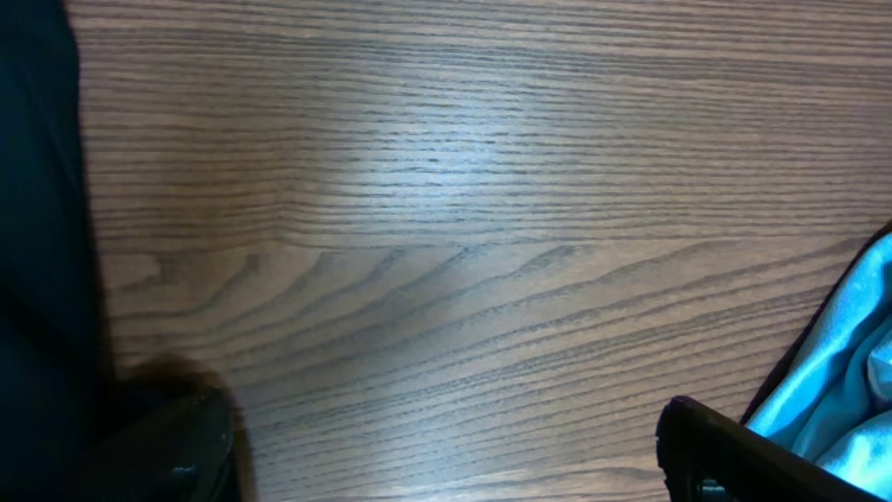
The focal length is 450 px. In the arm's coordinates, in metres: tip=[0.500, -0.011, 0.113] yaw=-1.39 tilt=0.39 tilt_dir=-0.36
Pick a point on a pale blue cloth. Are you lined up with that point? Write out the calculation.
Pale blue cloth: pixel (823, 416)
Spot straight below the gripper: (393, 293)
Offset right in the picture ~ 0.252 m
Offset up in the picture ~ -0.082 m
Picture right, in the arm's axes = (cos(yaw), sin(yaw)) = (cos(-1.39), sin(-1.39)) = (0.180, -0.984)
Picture up, in the arm's axes = (-sin(yaw), cos(yaw)) = (0.984, 0.180)
Move = offset right * picture right + offset up * picture up = 0.252 * (0.180, -0.984) + (-0.082) * (0.984, 0.180) = (-0.035, -0.263) m
Target = tip + move = (0.500, -0.011) + (-0.035, -0.263) = (0.465, -0.274) m
Distance to move = sqrt((-0.035)**2 + (-0.263)**2) = 0.265 m
Lined up (within 0.02 m)? 0.265 >= 0.02, so no
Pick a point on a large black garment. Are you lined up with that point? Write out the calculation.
Large black garment: pixel (50, 378)
Spot straight below the gripper: (393, 293)
Offset right in the picture ~ -0.127 m
Offset up in the picture ~ -0.022 m
Picture right, in the arm's axes = (cos(yaw), sin(yaw)) = (cos(-1.39), sin(-1.39)) = (0.180, -0.984)
Picture up, in the arm's axes = (-sin(yaw), cos(yaw)) = (0.984, 0.180)
Move = offset right * picture right + offset up * picture up = -0.127 * (0.180, -0.984) + (-0.022) * (0.984, 0.180) = (-0.045, 0.121) m
Target = tip + move = (0.500, -0.011) + (-0.045, 0.121) = (0.455, 0.110) m
Distance to move = sqrt((-0.045)**2 + 0.121**2) = 0.129 m
Lined up (within 0.02 m)? 0.129 >= 0.02, so no
